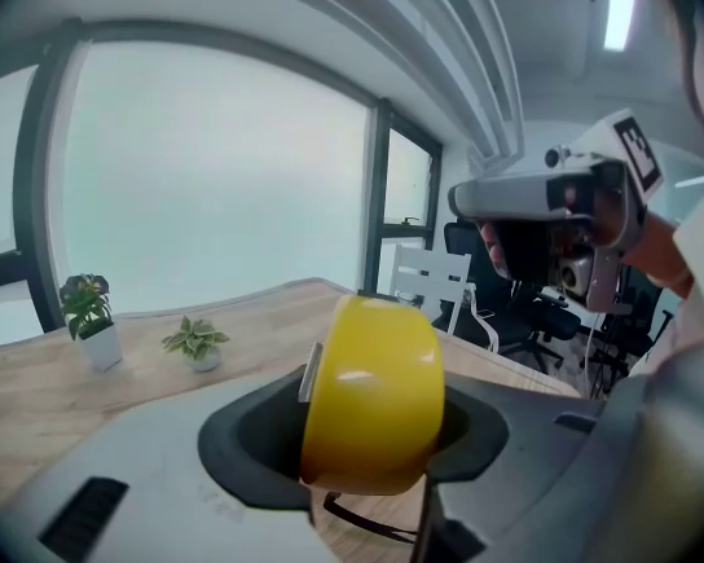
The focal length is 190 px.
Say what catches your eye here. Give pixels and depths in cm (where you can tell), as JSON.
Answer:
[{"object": "case", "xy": [372, 391], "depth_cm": 6.2}, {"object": "thin black strap", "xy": [365, 523]}]

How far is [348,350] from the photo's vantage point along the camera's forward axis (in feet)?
0.233

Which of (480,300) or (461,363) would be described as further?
(480,300)

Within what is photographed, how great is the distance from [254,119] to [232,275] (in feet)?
2.309

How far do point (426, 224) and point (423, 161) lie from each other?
0.604 m

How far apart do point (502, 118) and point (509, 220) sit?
6.879 feet

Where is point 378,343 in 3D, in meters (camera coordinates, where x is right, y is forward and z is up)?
(0.010, 0.073, -0.024)

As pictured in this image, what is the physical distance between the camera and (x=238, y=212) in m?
0.740

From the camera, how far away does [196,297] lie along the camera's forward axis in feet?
2.321

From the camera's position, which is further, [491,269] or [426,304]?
[426,304]

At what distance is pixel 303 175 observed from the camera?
0.887 meters

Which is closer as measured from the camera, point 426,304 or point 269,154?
point 269,154

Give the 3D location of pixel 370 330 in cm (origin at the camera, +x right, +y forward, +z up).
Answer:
(0.8, 7.8, -2.0)

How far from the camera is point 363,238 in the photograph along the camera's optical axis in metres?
1.290

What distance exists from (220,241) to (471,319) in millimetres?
1451

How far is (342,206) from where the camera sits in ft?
3.639

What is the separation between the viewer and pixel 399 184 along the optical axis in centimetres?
136.7

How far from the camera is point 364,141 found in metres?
1.070
